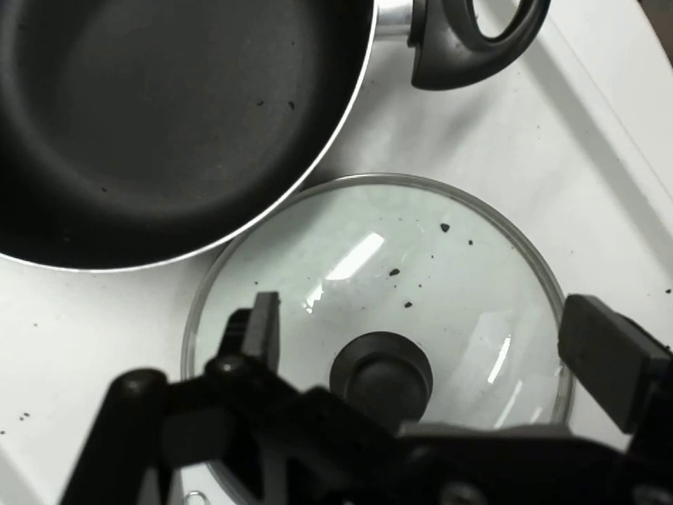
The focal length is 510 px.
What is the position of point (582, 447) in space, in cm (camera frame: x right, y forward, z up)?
(4.5, 9.5, -3.6)

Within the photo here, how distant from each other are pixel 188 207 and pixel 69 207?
0.243ft

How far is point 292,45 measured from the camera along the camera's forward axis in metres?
0.33

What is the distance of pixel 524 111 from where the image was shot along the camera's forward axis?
13.28 inches

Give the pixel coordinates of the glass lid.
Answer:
(376,294)

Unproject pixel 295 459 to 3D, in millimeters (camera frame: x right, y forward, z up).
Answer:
(-7, 93, -37)

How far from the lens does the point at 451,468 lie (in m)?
0.08

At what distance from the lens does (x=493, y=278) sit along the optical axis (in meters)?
0.34

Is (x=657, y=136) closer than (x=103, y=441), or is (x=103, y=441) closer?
(x=103, y=441)

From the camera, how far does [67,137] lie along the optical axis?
1.096ft

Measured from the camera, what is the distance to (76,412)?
0.34m

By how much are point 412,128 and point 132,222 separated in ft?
0.63

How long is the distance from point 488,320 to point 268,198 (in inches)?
6.47

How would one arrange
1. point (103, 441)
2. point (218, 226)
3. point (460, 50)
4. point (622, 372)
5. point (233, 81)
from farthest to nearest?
point (233, 81) → point (218, 226) → point (460, 50) → point (622, 372) → point (103, 441)

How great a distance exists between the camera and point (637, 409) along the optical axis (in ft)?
0.41

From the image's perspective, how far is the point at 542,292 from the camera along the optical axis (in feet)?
1.12

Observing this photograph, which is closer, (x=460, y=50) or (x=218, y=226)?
(x=460, y=50)
